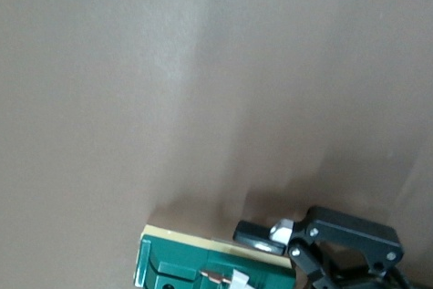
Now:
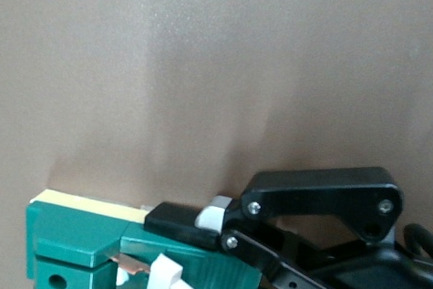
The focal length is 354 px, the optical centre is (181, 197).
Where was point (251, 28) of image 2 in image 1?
[297, 133]
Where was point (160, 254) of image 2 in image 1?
[234, 270]
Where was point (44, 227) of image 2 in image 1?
[159, 253]
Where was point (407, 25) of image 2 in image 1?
[391, 138]
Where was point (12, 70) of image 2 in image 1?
[134, 145]
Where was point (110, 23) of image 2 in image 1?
[206, 122]
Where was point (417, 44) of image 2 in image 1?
[397, 149]
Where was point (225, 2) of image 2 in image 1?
[282, 117]
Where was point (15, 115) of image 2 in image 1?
[131, 173]
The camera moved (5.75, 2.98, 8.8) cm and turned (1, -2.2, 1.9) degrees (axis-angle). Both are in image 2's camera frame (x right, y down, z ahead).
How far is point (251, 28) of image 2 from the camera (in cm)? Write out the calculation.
Match in image 1: (297, 133)
Lens distortion: small
With the camera's turn undone = (297, 133) rotated by (-1, 2.2, -1.9) degrees = (310, 134)
Disparity in y = 134 - 28 = 106 px
Pixels from centre = 134 - 197 = -63 px
Depth = (focal length * move down - pixels from centre * move ahead) / disparity = (354 * 2.98 - (-63) * 8.8) / 106 = (1054.92 - (-554.4)) / 106 = 1609.32 / 106 = 15.2 cm
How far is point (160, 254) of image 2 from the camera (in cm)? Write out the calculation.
Match in image 1: (234, 270)
Lens distortion: small
With the camera's turn undone = (234, 270) rotated by (-1, 2.2, -1.9) degrees = (251, 275)
Disparity in x = 251 - 160 = 91 px
Pixels from centre = 251 - 181 = 70 px
Depth = (focal length * move right - pixels from centre * move ahead) / disparity = (354 * 5.75 - 70 * 8.8) / 91 = (2035.5 - 616) / 91 = 1419.5 / 91 = 15.6 cm
